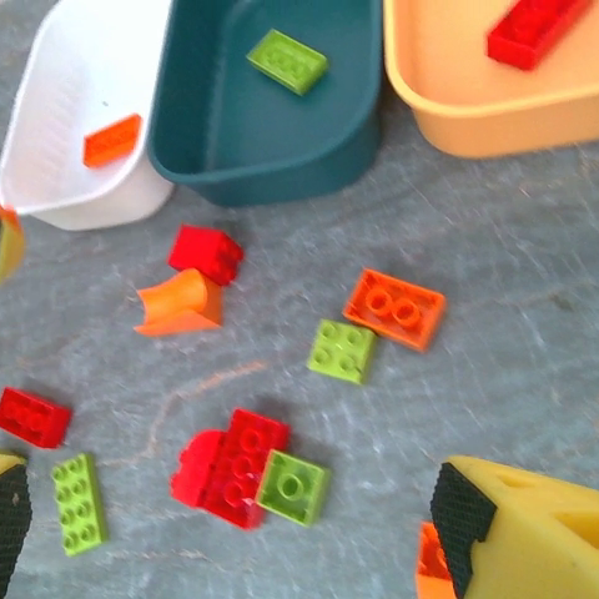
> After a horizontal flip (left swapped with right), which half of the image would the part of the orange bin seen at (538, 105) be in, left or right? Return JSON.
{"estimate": "left"}
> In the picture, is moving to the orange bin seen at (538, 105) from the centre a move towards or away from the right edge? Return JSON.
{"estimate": "towards"}
